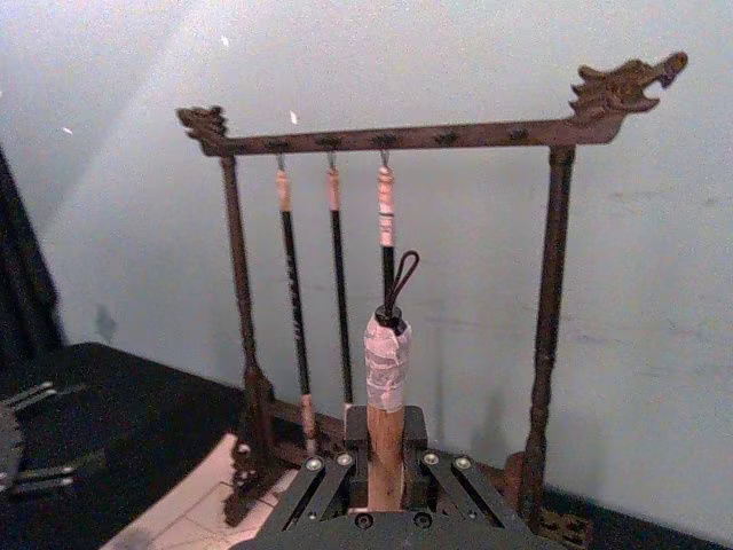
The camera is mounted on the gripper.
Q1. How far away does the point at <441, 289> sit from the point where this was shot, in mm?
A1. 439 mm

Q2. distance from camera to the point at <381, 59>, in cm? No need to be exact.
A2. 40 cm

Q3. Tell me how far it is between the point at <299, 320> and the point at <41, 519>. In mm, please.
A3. 356 mm

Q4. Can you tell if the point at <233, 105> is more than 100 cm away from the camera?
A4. No

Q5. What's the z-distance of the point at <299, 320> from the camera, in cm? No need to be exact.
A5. 36 cm

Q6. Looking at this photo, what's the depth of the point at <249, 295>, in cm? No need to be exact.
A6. 40 cm

